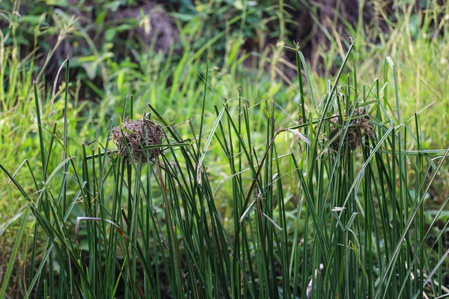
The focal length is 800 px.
Prompt: the camera and the clump of dried straw at <138, 139> less than 0.77 m apart?
Response: No

Prompt: the camera and point <343, 101> less than 3 m apart?
Response: Yes

Prompt: the camera and point <124, 151> less than 3 m apart?
Response: Yes

Prompt: the camera and point <322, 247> less than 4 m apart?
Response: Yes

Prompt: the camera and point <355, 143> less than 4.5 m apart?
Response: Yes

Prompt: In the actual world, the clump of dried straw at <138, 139> is how far from point <355, 143>? A rough figure will do.
Response: 0.5 m

